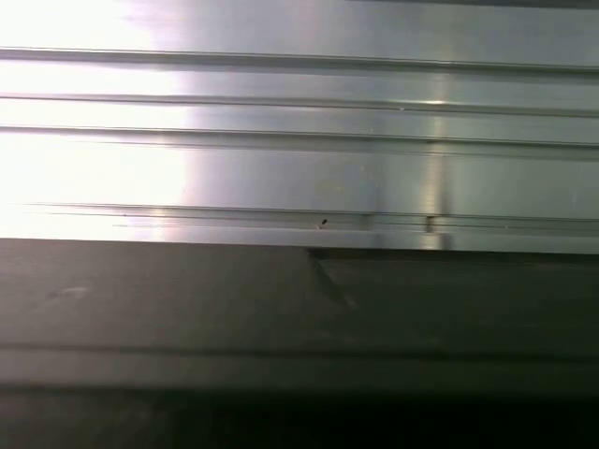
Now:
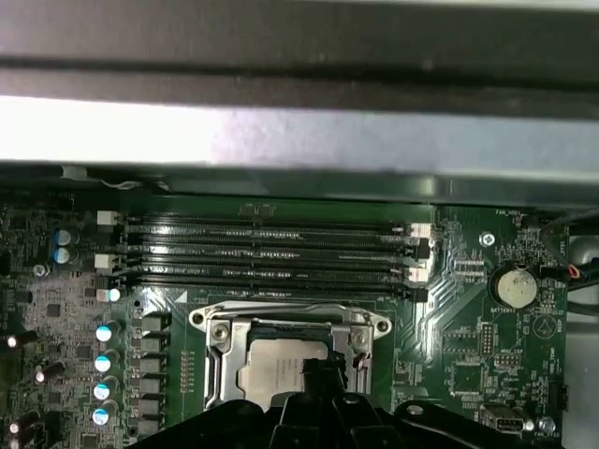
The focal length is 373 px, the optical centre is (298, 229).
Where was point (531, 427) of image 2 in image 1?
out of view
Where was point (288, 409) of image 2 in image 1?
on the gripper
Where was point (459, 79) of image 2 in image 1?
moved
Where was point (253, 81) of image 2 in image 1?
out of view
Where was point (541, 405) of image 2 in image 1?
out of view
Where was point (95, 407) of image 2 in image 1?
out of view
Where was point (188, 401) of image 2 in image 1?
out of view
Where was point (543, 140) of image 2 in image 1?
out of view
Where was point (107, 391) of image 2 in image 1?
out of view
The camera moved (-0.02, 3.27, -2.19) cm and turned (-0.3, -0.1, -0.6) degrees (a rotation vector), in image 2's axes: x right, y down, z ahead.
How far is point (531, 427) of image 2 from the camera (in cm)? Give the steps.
Match in image 1: out of view, so can't triangulate
Estimated depth: about 17.9 cm
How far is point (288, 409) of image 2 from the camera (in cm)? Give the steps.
Match in image 1: it moves with the camera, so can't triangulate
Estimated depth: about 10.5 cm
